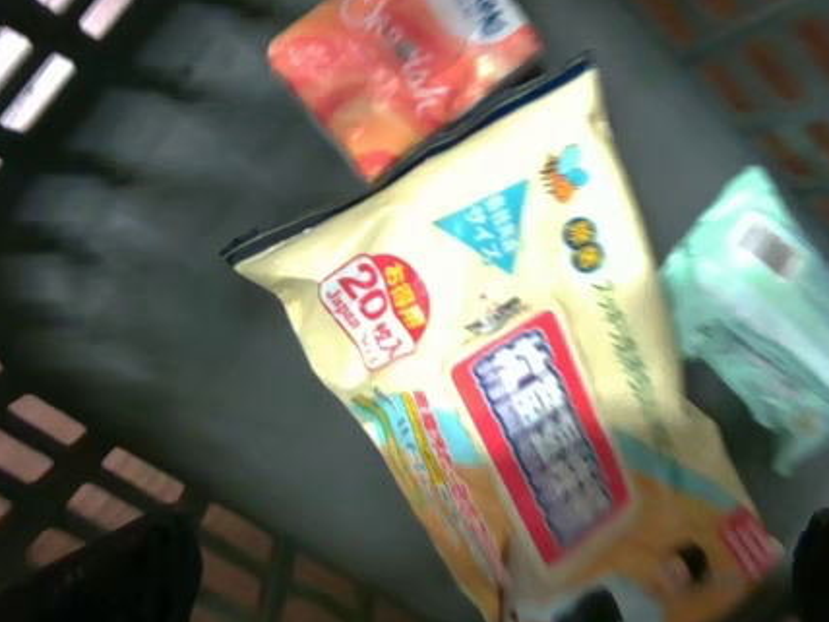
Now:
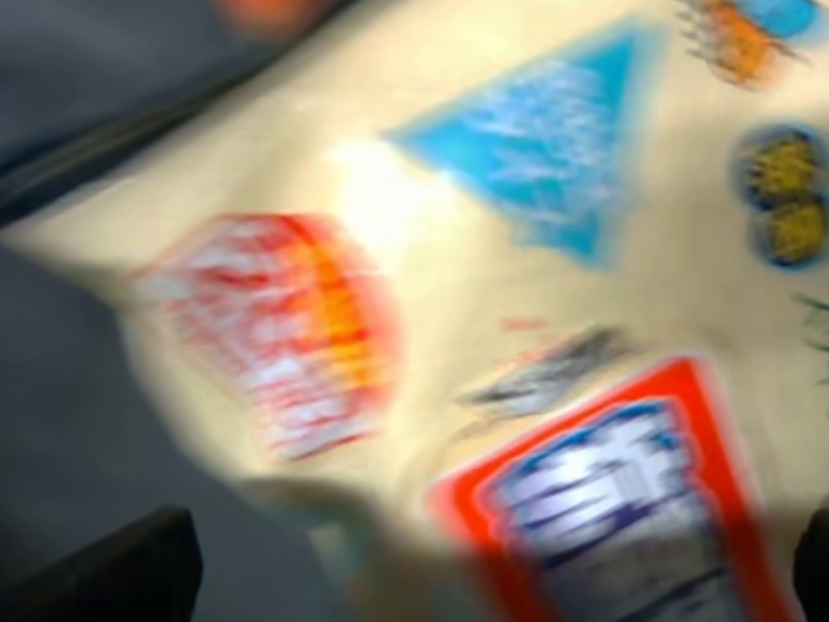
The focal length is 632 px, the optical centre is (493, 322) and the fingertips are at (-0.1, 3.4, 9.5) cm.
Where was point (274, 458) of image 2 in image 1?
[372, 367]
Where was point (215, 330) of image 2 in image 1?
[345, 308]
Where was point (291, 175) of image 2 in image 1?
[384, 238]
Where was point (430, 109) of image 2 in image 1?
[449, 213]
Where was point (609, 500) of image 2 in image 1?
[521, 372]
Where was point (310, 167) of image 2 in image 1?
[393, 235]
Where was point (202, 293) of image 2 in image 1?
[342, 289]
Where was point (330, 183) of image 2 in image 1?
[401, 242]
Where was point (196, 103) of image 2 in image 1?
[339, 209]
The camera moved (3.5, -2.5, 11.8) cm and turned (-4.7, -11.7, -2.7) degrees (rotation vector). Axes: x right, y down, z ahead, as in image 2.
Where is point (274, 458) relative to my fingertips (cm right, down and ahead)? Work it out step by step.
Match in image 1: (372, 367)
Lens distortion: small
Without the rotation = (372, 367) rotated by (4.7, 11.7, 2.7) degrees = (502, 312)
Shift in x = 502 − 274 = 228 px
Pixels from centre = 502 − 493 = 9 px
Depth = (focal length × move right − pixels from centre × move ahead) / shift = (632 × 3.5 − 9 × 11.8) / 228 = (2212 − 106.2) / 228 = 2105.8 / 228 = 9.2 cm
Right of the camera = (x − centre x) × depth / focal length = (274 − 493) × 9.2 / 632 = -3.2 cm
Down from the camera = (y − centre y) × depth / focal length = (458 − 322) × 9.2 / 632 = 2.0 cm
From the fingertips = (right, down, depth) − fingertips = (-3.2, 2.0, 9.2) − (-0.1, 3.4, 9.5) = (-3.1, -1.4, -0.3) cm
Between the fingers? maybe
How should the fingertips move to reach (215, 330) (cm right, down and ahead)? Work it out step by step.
Match in image 1: (345, 308)
Lens distortion: small
Without the rotation = (345, 308) rotated by (4.7, 11.7, 2.7) degrees = (478, 253)
Shift in x = 478 − 215 = 263 px
Pixels from centre = 478 − 493 = -15 px
Depth = (focal length × move right − pixels from centre × move ahead) / shift = (632 × 3.5 − (-15) × 11.8) / 263 = (2212 − (-177)) / 263 = 2389 / 263 = 9.1 cm
Right of the camera = (x − centre x) × depth / focal length = (215 − 493) × 9.1 / 632 = -4.0 cm
Down from the camera = (y − centre y) × depth / focal length = (330 − 322) × 9.1 / 632 = 0.1 cm
From the fingertips = (right, down, depth) − fingertips = (-4.0, 0.1, 9.1) − (-0.1, 3.4, 9.5) = (-3.9, -3.3, -0.4) cm
Between the fingers? no
